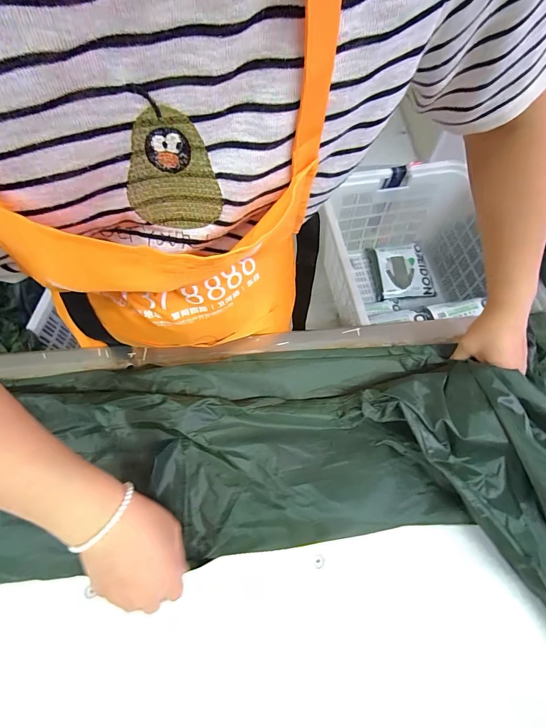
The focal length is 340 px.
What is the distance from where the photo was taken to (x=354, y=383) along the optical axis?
42.9 cm

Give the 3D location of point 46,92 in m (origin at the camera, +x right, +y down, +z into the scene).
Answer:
(-0.095, -0.114, 0.143)

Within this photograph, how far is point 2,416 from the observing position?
0.256 metres

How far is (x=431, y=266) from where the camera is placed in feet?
4.546

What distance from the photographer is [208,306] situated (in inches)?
14.84

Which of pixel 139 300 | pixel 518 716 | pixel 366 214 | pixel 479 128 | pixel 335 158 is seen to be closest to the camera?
pixel 335 158

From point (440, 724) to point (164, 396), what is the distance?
1.928 feet

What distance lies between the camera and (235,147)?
0.193 metres

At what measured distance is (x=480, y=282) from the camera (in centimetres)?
118.9

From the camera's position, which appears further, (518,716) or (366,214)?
(366,214)

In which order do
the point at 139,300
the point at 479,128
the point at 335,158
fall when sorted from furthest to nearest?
the point at 139,300 → the point at 479,128 → the point at 335,158

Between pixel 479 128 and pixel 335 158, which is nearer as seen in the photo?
pixel 335 158

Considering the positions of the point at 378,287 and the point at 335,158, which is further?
the point at 378,287

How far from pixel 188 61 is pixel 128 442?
0.334m

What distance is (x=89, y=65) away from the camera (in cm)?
14.2

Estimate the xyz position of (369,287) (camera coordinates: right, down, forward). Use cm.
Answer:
(40.9, -32.4, 141.6)

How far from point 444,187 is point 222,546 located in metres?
1.360

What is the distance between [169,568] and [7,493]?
0.142 m

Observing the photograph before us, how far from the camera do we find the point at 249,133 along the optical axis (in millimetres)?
186

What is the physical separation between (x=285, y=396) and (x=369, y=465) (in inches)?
4.83

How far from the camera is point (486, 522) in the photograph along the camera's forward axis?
35.0 cm

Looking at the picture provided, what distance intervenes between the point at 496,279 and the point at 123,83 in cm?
38.8

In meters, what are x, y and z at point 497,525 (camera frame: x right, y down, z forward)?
(0.230, 0.165, 0.348)
